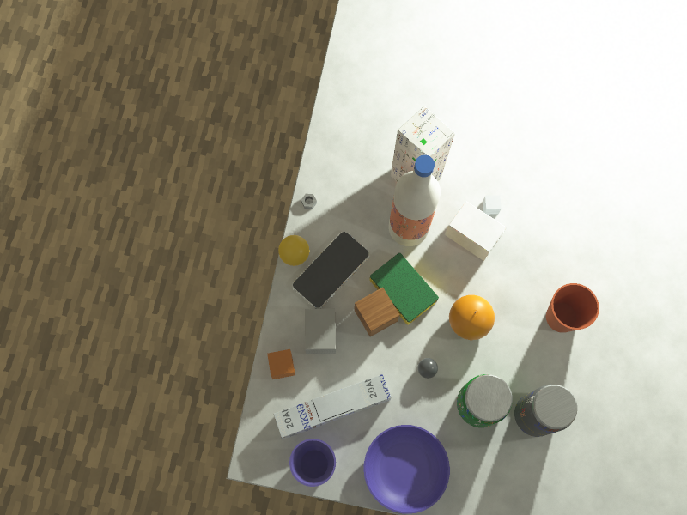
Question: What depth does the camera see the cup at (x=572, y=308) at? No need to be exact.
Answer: 1.5 meters

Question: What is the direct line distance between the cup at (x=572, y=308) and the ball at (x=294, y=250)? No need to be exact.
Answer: 0.5 meters

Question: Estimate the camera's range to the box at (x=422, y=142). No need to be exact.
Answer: 1.3 meters

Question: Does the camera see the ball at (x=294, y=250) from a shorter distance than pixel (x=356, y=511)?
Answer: yes

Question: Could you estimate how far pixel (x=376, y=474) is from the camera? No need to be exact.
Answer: 1.4 meters

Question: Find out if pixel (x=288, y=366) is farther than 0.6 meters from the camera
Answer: yes

